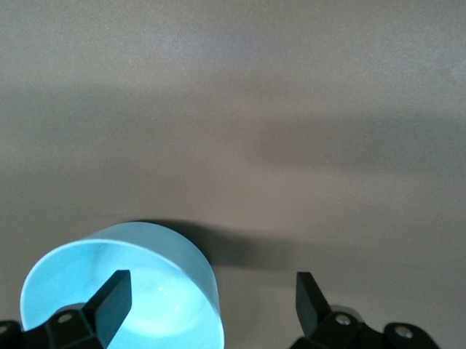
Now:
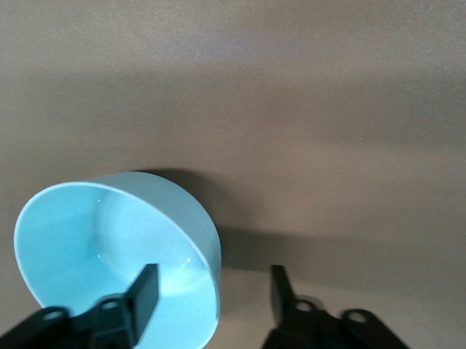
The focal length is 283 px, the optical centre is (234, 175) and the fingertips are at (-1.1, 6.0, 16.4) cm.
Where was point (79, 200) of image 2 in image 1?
[77, 258]
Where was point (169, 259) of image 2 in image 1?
[167, 299]
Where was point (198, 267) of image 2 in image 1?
[196, 302]
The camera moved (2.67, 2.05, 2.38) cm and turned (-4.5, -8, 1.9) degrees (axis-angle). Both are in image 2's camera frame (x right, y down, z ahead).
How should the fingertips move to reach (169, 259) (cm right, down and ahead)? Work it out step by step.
In image 1: (167, 299)
Lens distortion: small
With the camera's turn undone = (167, 299) rotated by (4.5, 8, -1.9) degrees = (213, 272)
Shift in x = 213 - 169 = 44 px
Pixels from centre = 213 - 234 = -21 px
Depth = (focal length · move right - pixels from centre · move ahead) / shift = (283 · 2.67 - (-21) · 2.38) / 44 = (755.61 - (-49.98)) / 44 = 805.59 / 44 = 18.3 cm
Right of the camera = (x - centre x) · depth / focal length = (169 - 234) · 18.3 / 283 = -4.2 cm
Down from the camera = (y - centre y) · depth / focal length = (259 - 175) · 18.3 / 283 = 5.4 cm
Offset = (right, down, depth) - fingertips = (-4.2, 5.4, 18.3) - (-1.1, 6.0, 16.4) = (-3.1, -0.6, 1.9) cm
Is that point where the fingertips would close? no
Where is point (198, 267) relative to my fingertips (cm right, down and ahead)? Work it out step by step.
In image 1: (196, 302)
Lens distortion: small
With the camera's turn undone = (196, 302) rotated by (4.5, 8, -1.9) degrees = (240, 276)
Shift in x = 240 - 198 = 42 px
Pixels from centre = 240 - 234 = 6 px
Depth = (focal length · move right - pixels from centre · move ahead) / shift = (283 · 2.67 - 6 · 2.38) / 42 = (755.61 - 14.28) / 42 = 741.33 / 42 = 17.7 cm
Right of the camera = (x - centre x) · depth / focal length = (198 - 234) · 17.7 / 283 = -2.3 cm
Down from the camera = (y - centre y) · depth / focal length = (267 - 175) · 17.7 / 283 = 5.8 cm
Offset = (right, down, depth) - fingertips = (-2.3, 5.8, 17.7) - (-1.1, 6.0, 16.4) = (-1.2, -0.2, 1.3) cm
Is that point where the fingertips would close? maybe
